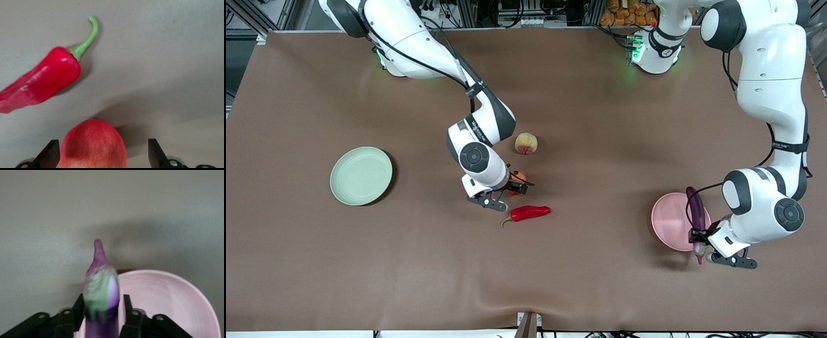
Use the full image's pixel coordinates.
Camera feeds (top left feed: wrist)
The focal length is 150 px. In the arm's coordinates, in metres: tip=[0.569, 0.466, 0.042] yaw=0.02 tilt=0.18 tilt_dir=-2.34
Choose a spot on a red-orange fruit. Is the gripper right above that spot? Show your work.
Red-orange fruit: at (93, 148)
Where the gripper would land: (104, 142)
Offset right in the picture ≈ -0.007 m
Offset up in the picture ≈ 0.007 m (measured in the arm's xy plane; from this camera angle, the point appears below the landing spot)
Picture right, in the arm's axes = (cos(yaw), sin(yaw)) = (cos(0.02), sin(0.02)) = (1.000, 0.020)
Picture up, in the arm's axes = (-sin(yaw), cos(yaw)) = (-0.020, 1.000)
Move = offset right × picture right + offset up × picture up = -0.007 × (1.000, 0.020) + 0.007 × (-0.020, 1.000) = (-0.007, 0.007) m
Goal = tip + move = (0.569, 0.466) + (-0.007, 0.007) = (0.562, 0.473) m
Length of the move = √((-0.007)² + 0.007²) = 0.010 m
Lined up (within 0.02 m)? 0.010 < 0.02, so yes
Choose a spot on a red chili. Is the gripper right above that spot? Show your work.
Red chili: at (39, 84)
Where the gripper would land: (104, 142)
Offset right in the picture ≈ -0.068 m
Offset up in the picture ≈ 0.063 m
Picture right, in the arm's axes = (cos(yaw), sin(yaw)) = (cos(0.02), sin(0.02)) = (1.000, 0.020)
Picture up, in the arm's axes = (-sin(yaw), cos(yaw)) = (-0.020, 1.000)
Move = offset right × picture right + offset up × picture up = -0.068 × (1.000, 0.020) + 0.063 × (-0.020, 1.000) = (-0.069, 0.062) m
Goal = tip + move = (0.569, 0.466) + (-0.069, 0.062) = (0.500, 0.528) m
Length of the move = √((-0.069)² + 0.062²) = 0.093 m
Lined up (within 0.02 m)? 0.093 ≥ 0.02, so no
